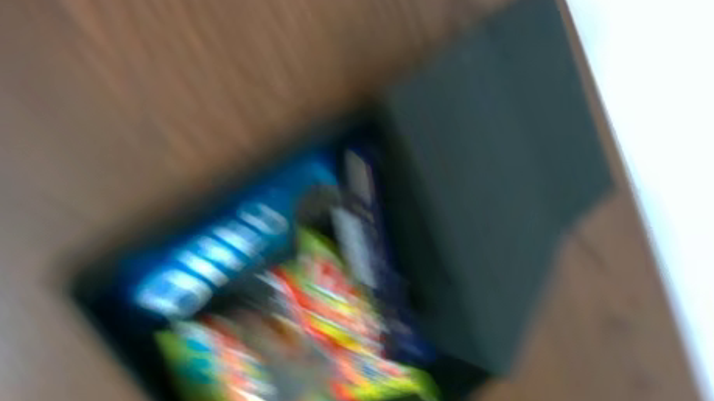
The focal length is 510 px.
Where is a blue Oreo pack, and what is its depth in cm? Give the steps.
Location: (226, 247)
Edges: (137, 302), (334, 181)
Size in the image = sqrt((334 - 137)**2 + (302 - 181)**2) = 231 px
Actual size ~ 12.8 cm
Depth = focal length * actual size / size in the image = 510 * 12.8 / 231 = 28.3 cm
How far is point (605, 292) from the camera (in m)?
0.484
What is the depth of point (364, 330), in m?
0.314
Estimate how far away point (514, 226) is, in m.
0.374
